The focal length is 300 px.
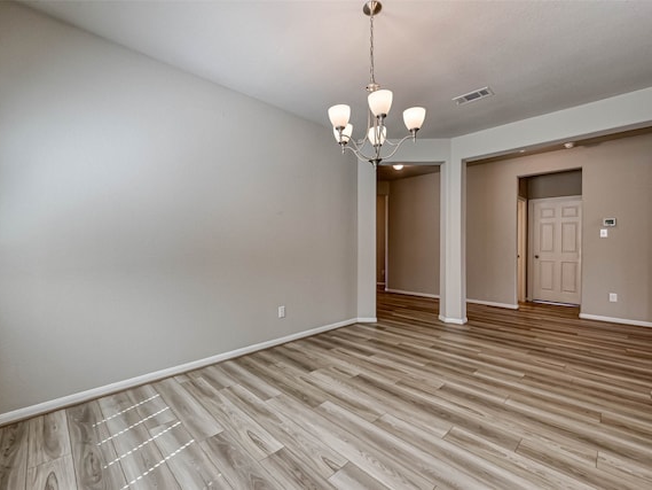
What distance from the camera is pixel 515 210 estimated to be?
5.37 metres

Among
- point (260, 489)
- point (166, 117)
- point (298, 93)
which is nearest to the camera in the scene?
point (260, 489)

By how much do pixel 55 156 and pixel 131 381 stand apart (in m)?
1.78

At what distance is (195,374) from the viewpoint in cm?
266

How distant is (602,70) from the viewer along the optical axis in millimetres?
2688

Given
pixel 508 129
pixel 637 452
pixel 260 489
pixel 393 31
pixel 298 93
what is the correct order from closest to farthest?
1. pixel 260 489
2. pixel 637 452
3. pixel 393 31
4. pixel 298 93
5. pixel 508 129

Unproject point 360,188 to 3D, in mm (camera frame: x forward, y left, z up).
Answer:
(4398, -502, 827)

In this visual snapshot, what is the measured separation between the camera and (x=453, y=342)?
3541mm

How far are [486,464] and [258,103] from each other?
3.52 meters

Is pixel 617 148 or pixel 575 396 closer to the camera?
pixel 575 396

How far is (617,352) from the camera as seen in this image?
323 cm

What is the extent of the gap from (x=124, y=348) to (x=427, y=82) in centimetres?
357

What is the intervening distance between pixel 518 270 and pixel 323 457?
548 cm

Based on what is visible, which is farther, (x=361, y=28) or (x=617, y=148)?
(x=617, y=148)

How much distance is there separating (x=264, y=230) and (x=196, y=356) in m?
1.40

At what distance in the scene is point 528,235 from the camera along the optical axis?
19.6 feet

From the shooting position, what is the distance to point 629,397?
2287mm

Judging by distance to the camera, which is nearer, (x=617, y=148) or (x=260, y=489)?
(x=260, y=489)

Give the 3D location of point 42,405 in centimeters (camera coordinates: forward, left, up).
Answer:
(203, 195, -110)

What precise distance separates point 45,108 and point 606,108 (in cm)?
509

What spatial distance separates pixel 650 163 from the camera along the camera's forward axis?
422 cm

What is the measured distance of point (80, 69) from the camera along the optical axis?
2160 millimetres

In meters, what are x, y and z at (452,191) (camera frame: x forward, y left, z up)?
(4.43, -1.85, 0.79)
